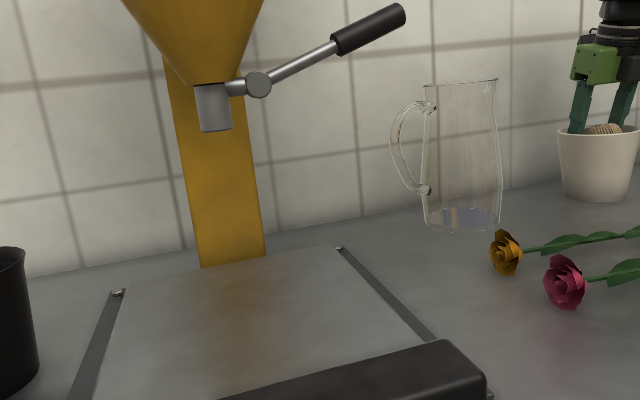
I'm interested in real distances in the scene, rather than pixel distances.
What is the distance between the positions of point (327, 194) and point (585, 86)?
431mm

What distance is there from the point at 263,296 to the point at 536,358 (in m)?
0.24

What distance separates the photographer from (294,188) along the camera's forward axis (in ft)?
2.40

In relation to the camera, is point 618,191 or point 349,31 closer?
point 349,31

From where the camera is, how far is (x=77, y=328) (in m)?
0.49

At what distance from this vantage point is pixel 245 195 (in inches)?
20.49

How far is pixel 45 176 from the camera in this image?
62.8cm

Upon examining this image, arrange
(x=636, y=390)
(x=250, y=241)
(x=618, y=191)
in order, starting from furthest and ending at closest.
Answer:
(x=618, y=191) → (x=250, y=241) → (x=636, y=390)

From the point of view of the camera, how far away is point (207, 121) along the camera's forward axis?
1.227ft

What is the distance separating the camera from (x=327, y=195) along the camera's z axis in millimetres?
750

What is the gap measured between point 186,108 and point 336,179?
324mm

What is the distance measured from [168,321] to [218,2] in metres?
0.27

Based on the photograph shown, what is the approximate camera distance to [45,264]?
65.3cm

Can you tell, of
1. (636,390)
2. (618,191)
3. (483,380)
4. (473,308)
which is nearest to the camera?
(483,380)

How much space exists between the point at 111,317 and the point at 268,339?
0.23 m

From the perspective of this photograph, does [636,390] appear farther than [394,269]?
No

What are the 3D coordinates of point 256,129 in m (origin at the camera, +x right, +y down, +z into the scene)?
(-0.099, -0.110, 0.694)

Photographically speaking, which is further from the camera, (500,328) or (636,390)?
(500,328)

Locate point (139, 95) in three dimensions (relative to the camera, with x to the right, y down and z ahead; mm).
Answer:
(-259, -150, 638)

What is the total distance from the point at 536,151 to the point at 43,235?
0.85 meters

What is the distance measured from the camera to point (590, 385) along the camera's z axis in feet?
1.06

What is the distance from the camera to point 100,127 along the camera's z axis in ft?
2.08

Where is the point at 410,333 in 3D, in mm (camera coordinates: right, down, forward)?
(69, 102, 340)
